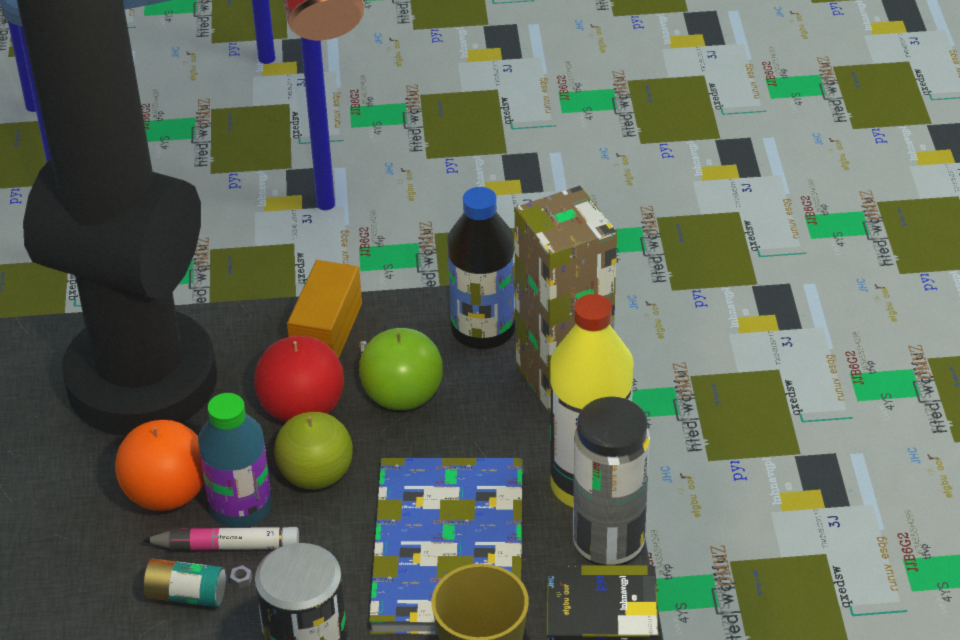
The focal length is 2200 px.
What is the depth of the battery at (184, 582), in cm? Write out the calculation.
Actual size ≈ 6.6 cm
Opposite edges: (144, 577), (224, 587)
Apparent size = sqrt((224 - 144)^2 + (587 - 577)^2) = 81 px
Depth = focal length * actual size / apparent size = 2200 * 6.6 / 81 = 179.3 cm
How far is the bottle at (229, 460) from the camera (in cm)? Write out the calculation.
Actual size ≈ 5.2 cm
Opposite edges: (202, 465), (265, 455)
Apparent size = sqrt((265 - 202)^2 + (465 - 455)^2) = 64 px
Depth = focal length * actual size / apparent size = 2200 * 5.2 / 64 = 178.8 cm
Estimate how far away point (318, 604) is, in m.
1.671
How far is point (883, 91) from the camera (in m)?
3.483
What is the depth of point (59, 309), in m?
3.163
